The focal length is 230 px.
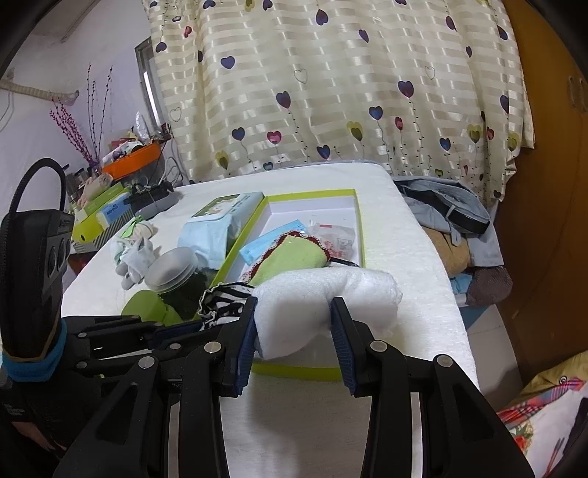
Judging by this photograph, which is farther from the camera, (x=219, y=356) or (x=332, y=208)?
(x=332, y=208)

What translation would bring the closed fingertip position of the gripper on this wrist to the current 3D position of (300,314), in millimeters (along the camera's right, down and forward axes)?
(3, -4, -23)

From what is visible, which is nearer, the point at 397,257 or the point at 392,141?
the point at 397,257

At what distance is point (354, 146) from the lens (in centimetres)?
70.6

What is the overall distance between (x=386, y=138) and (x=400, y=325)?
66.7 cm

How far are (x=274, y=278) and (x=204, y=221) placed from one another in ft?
0.650

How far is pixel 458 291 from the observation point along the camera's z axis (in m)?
0.525

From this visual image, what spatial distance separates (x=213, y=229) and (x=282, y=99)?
0.609m

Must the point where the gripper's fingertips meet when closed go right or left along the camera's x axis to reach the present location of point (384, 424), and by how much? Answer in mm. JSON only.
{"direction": "right", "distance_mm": 23}

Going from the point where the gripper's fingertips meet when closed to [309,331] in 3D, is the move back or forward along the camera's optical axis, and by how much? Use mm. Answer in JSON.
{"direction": "back", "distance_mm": 22}

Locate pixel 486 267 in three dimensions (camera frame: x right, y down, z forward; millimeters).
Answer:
(553, 60, 469)

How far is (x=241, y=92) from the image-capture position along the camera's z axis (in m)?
0.614

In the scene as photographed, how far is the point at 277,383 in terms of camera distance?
162 millimetres

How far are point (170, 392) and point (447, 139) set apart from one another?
2.950 feet

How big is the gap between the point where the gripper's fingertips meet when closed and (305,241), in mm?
87

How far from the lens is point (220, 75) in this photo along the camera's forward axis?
563 millimetres

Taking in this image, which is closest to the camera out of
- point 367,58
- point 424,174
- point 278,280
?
point 278,280

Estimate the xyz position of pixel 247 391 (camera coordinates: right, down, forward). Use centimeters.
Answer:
(-3.8, 12.1, 15.9)

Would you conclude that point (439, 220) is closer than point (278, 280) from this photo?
No

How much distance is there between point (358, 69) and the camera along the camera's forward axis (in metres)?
0.516

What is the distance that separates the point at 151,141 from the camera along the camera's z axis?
765 millimetres

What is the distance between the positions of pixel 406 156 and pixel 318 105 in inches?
14.24

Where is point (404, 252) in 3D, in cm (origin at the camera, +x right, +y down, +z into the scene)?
(13.7, 0.7, 25.2)

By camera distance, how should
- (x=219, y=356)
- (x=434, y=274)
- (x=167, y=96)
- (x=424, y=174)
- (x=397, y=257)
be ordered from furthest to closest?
(x=424, y=174), (x=167, y=96), (x=397, y=257), (x=434, y=274), (x=219, y=356)

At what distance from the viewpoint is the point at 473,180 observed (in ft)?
2.154

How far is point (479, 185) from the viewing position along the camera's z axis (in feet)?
2.178

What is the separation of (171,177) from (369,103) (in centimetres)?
87.2
